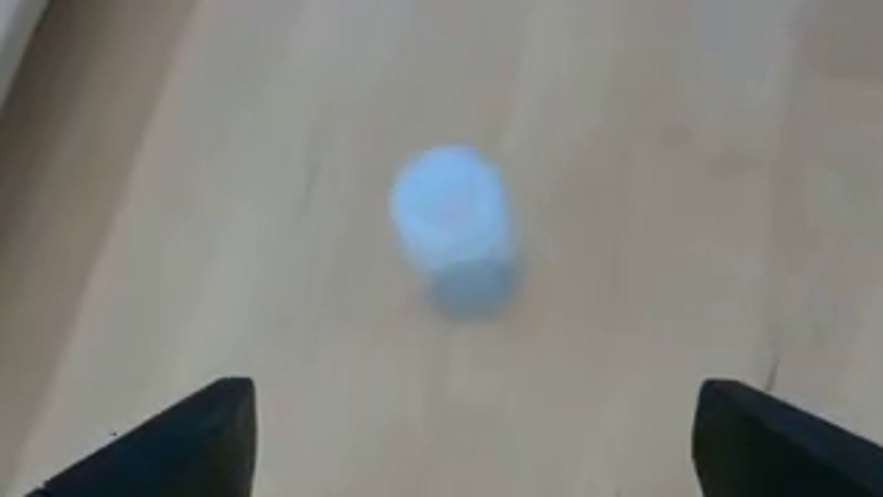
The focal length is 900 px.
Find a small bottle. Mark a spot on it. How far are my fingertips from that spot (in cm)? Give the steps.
Where the fingertips would meet: pixel (475, 435), depth ≈ 11.0 cm
Small bottle: pixel (448, 198), depth ≈ 25.4 cm
Ahead = object depth - fingertip depth = 25.4 - 11.0 = 14.4 cm
Right of the fingertips ≈ 0.6 cm
Down from the fingertips ≈ -4.1 cm
Straight-line distance = √(ahead² + right² + down²) = √(14.4² + 0.6² + (-4.1)²) = 15.0 cm
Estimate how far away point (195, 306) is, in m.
0.327
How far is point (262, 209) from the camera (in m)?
0.335
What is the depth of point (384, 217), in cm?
32.3
